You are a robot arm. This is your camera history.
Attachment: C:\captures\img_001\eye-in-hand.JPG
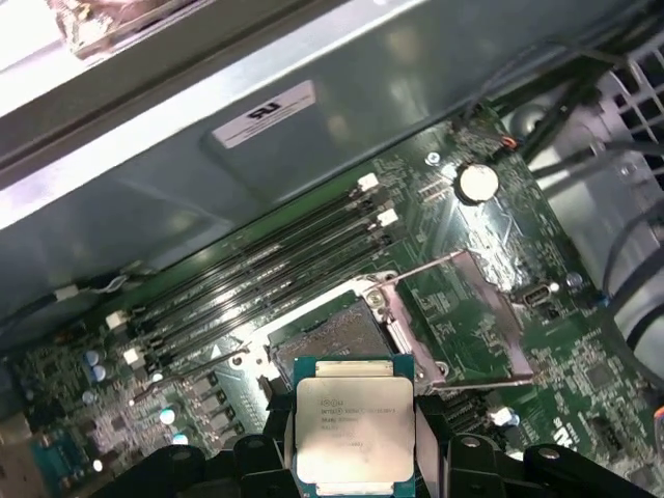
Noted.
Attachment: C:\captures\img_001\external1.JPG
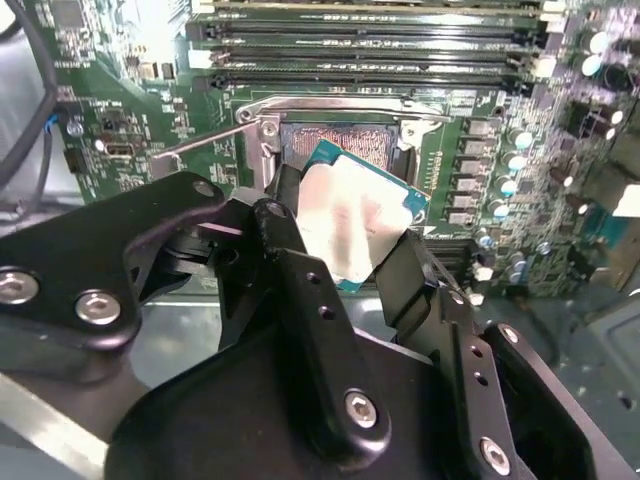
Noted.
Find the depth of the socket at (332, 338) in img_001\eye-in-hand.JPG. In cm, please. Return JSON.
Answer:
{"estimate_cm": 22.2}
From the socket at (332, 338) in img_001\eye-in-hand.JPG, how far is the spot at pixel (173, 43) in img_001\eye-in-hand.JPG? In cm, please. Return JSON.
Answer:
{"estimate_cm": 17.1}
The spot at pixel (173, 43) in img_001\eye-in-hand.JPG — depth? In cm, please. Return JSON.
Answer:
{"estimate_cm": 7.7}
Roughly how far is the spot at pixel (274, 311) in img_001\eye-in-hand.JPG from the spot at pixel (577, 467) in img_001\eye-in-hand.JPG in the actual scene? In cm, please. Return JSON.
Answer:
{"estimate_cm": 15.9}
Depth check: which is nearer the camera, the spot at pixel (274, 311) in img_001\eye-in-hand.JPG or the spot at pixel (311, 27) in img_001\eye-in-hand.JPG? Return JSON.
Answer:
{"estimate": "spot at pixel (311, 27) in img_001\\eye-in-hand.JPG"}
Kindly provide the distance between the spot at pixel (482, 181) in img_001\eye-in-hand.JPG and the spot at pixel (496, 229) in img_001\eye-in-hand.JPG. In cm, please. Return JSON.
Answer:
{"estimate_cm": 2.8}
